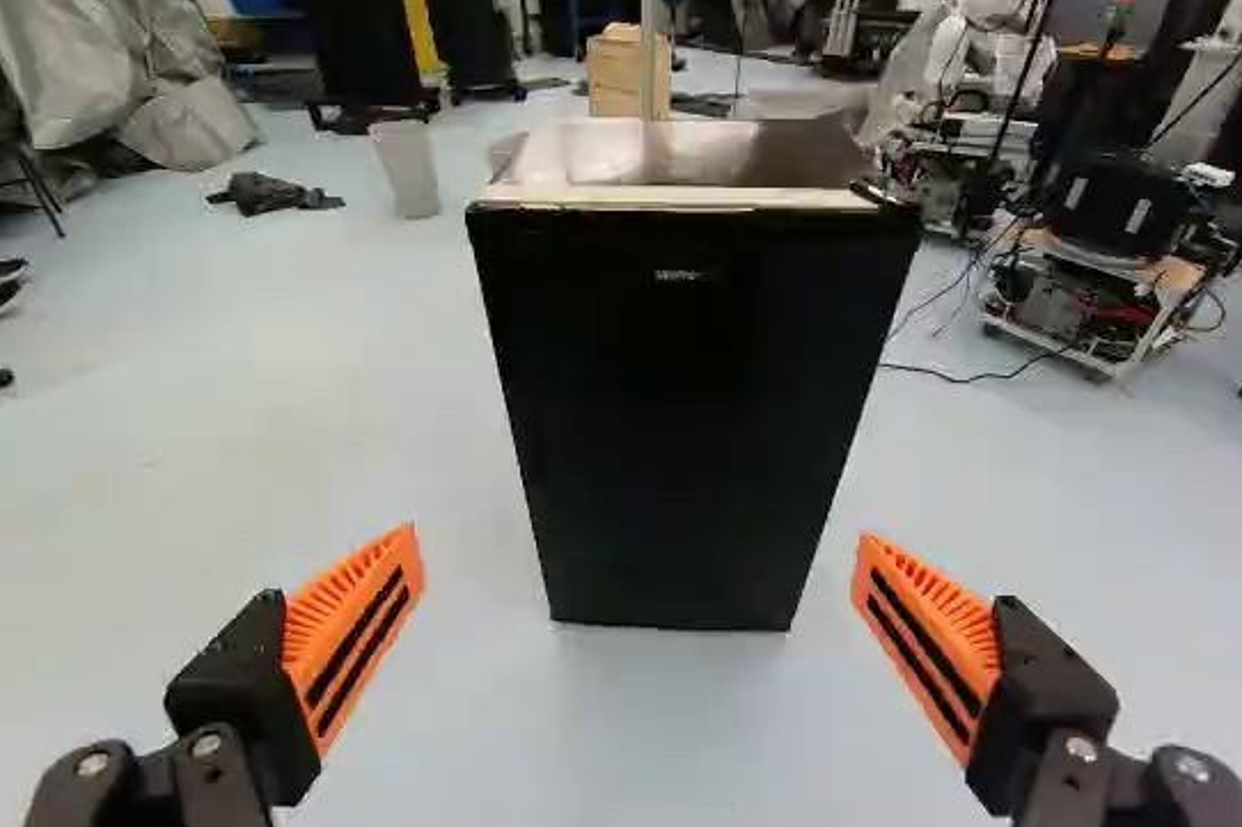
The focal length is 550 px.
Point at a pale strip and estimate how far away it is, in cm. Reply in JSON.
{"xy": [690, 200], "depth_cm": 56.8}
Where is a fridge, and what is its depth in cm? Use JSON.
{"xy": [690, 411], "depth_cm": 69.7}
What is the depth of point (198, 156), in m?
3.51
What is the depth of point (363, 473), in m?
1.36
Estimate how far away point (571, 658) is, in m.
1.00
